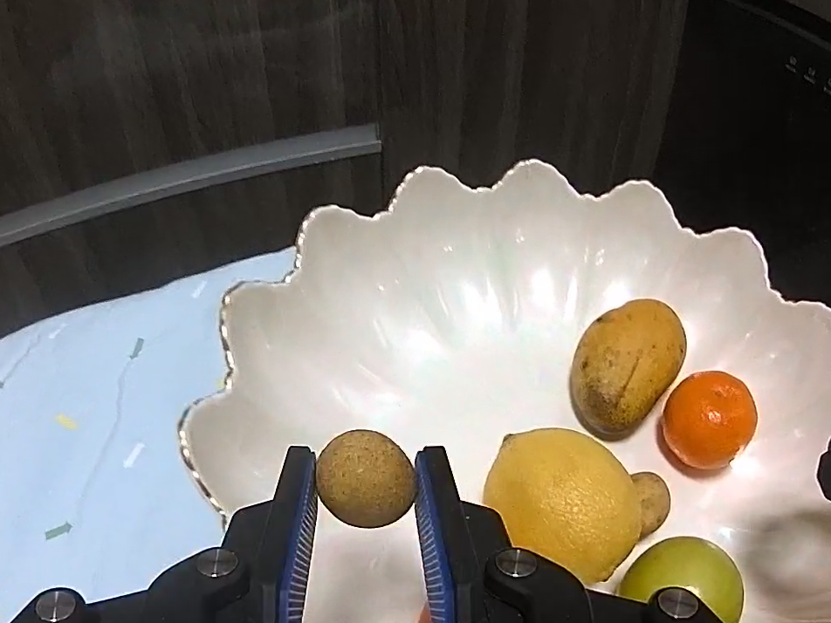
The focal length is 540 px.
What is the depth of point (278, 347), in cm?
22.1
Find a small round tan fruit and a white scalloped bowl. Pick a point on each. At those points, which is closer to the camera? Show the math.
Small round tan fruit: pixel (363, 475), depth: about 10.7 cm
White scalloped bowl: pixel (431, 321), depth: about 27.1 cm
Comparison: 10.7 < 27.1
Closer: small round tan fruit
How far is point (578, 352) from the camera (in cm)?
23.3
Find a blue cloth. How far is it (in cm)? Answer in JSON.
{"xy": [33, 467], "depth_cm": 23.0}
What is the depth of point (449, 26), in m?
0.511
